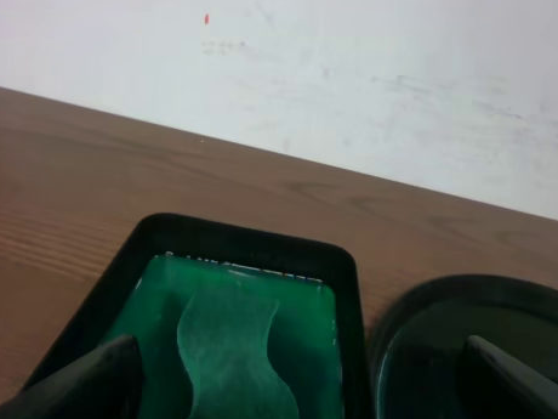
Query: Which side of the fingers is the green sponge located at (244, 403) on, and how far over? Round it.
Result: 3 centimetres left to line up with the green sponge located at (244, 403).
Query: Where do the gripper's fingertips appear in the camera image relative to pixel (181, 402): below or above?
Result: The gripper's fingertips appear above pixel (181, 402) in the camera image.
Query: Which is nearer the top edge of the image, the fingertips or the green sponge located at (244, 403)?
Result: The fingertips are closer to the top edge than the green sponge located at (244, 403).
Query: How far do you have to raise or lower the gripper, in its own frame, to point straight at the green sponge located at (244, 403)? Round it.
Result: The TCP, moving up or down in the tool frame to center on the green sponge located at (244, 403), needs to go 12 centimetres down.
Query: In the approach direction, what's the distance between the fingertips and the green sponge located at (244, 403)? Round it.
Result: About 8 centimetres.
